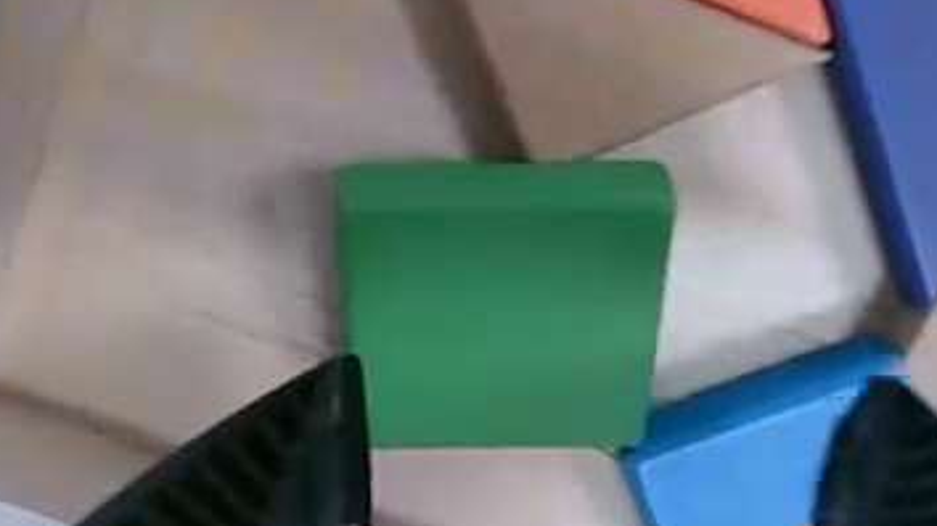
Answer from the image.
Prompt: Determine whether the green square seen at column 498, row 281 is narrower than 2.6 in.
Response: Yes.

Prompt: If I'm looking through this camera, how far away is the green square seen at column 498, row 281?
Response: 5.3 in.

